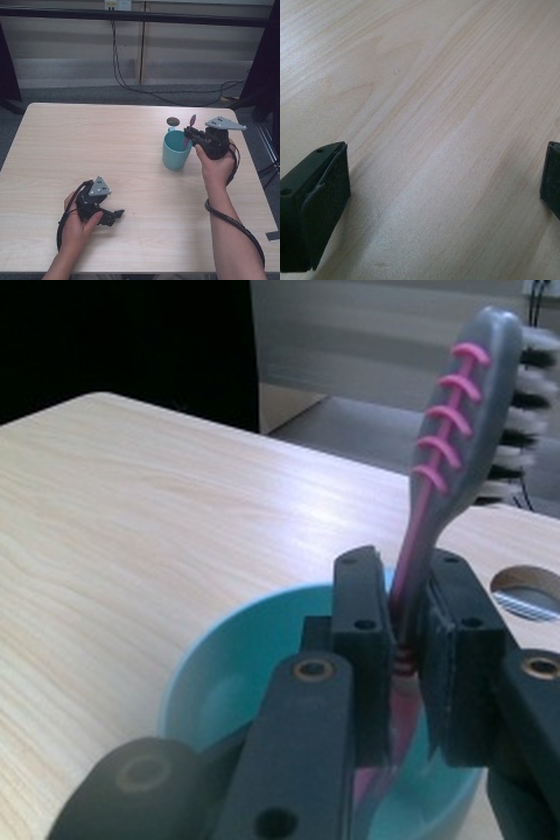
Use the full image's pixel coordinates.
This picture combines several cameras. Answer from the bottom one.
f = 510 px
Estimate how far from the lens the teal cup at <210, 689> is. Approximately 158 mm.
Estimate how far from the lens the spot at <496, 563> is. Approximately 312 mm.
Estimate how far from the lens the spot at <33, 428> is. Approximately 569 mm.
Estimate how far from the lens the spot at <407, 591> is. Approximately 92 mm.
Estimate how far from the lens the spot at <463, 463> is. Approximately 80 mm.
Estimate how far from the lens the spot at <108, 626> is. Approximately 313 mm.
